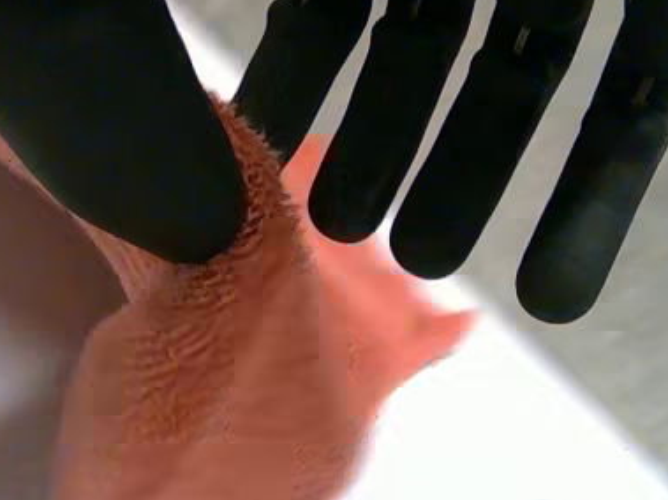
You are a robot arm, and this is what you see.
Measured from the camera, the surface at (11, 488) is 17.6 cm away.
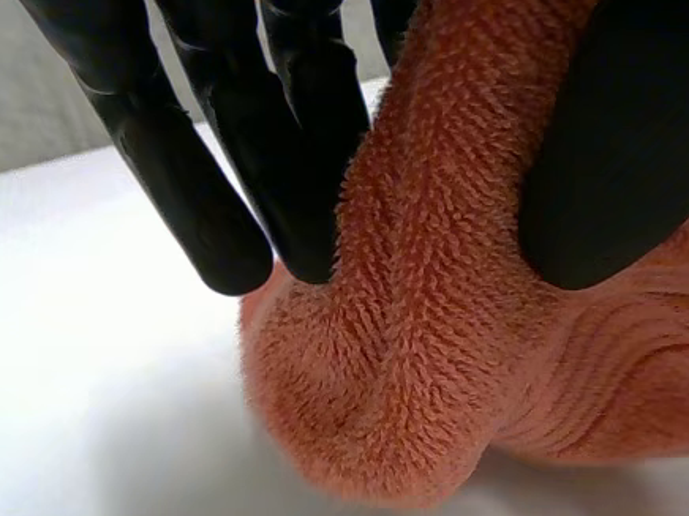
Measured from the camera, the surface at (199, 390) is 25.0 cm away.
